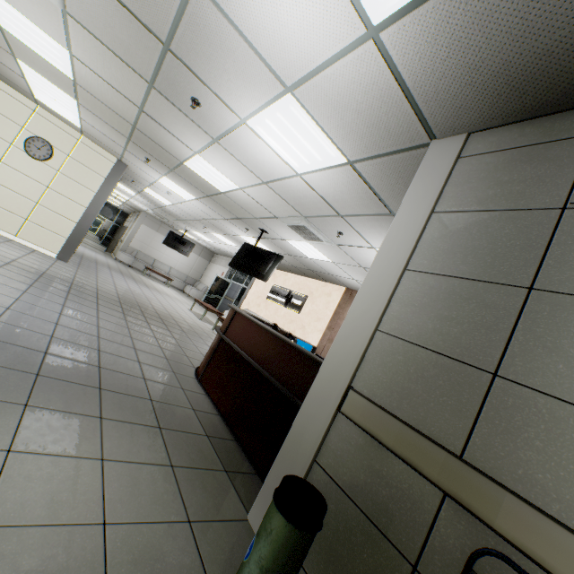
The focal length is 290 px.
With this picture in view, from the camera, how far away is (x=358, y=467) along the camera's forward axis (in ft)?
5.58

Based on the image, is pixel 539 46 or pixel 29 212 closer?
pixel 539 46

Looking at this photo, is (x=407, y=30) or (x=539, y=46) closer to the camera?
(x=539, y=46)

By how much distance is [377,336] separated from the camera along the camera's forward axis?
2.01 metres

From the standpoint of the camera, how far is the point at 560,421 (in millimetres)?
1200

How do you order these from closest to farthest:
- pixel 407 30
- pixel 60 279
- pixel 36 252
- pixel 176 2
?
pixel 407 30 → pixel 176 2 → pixel 60 279 → pixel 36 252

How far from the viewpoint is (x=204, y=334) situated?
8250 mm

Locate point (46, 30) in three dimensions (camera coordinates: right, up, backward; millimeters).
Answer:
(-3151, 3363, -3756)

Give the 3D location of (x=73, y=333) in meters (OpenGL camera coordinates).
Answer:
(-2.72, -0.59, -3.67)

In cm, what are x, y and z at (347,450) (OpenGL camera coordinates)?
(38, -102, -179)

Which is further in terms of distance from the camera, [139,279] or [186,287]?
[186,287]

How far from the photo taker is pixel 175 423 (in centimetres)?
280

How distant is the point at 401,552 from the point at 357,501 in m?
0.29

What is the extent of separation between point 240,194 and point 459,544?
5.90 m

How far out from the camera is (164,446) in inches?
93.8

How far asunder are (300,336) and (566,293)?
8802 millimetres

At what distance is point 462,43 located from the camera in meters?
1.69

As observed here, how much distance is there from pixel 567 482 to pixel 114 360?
399 cm

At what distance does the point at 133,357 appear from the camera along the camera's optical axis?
3881mm

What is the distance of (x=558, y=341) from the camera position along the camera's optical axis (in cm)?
132

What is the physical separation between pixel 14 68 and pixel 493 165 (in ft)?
27.5

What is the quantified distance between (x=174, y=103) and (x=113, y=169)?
18.5 feet

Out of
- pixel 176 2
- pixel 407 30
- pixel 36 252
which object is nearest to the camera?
pixel 407 30
